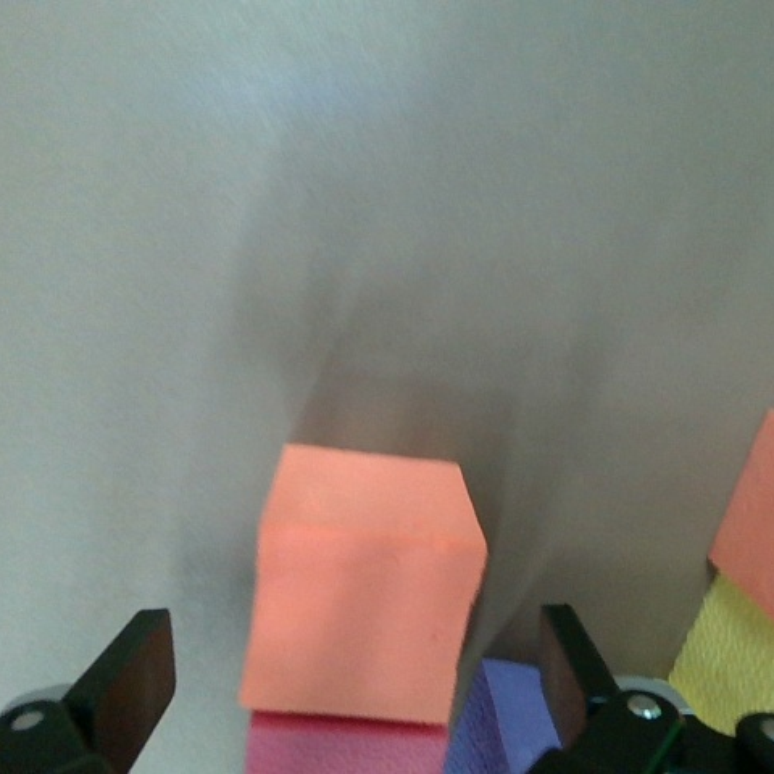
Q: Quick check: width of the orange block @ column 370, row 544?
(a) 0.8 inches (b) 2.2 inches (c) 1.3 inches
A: (b) 2.2 inches
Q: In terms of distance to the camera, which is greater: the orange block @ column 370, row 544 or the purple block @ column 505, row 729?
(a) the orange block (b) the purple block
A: (b) the purple block
